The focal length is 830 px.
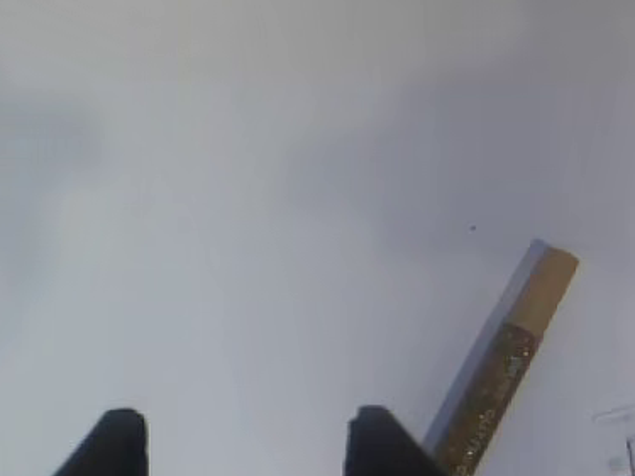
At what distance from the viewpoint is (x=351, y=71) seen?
296 mm

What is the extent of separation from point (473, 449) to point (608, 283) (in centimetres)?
8.3

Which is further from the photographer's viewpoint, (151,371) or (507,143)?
(507,143)

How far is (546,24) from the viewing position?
319 mm

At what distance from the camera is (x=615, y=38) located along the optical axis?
0.327 meters

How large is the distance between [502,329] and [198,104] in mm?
133

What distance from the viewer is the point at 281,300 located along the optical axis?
0.938 ft

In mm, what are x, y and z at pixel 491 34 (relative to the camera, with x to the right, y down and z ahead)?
(63, -74, 313)

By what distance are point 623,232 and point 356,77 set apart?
0.383 ft

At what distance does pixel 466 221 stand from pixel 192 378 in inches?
4.45

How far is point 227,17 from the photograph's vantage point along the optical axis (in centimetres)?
28.4

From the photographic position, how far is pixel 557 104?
31.9cm

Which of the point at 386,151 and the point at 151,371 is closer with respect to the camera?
the point at 151,371

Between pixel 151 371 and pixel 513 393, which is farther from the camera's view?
pixel 513 393

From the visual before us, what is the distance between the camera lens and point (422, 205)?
302 mm

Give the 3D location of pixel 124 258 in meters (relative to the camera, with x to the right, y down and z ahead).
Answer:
(-0.064, 0.007, 0.271)

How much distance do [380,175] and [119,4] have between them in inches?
4.20

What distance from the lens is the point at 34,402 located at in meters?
0.261

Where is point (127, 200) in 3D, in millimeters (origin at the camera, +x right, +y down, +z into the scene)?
(-63, -12, 272)

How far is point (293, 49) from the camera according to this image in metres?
0.290

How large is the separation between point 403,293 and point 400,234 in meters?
0.021
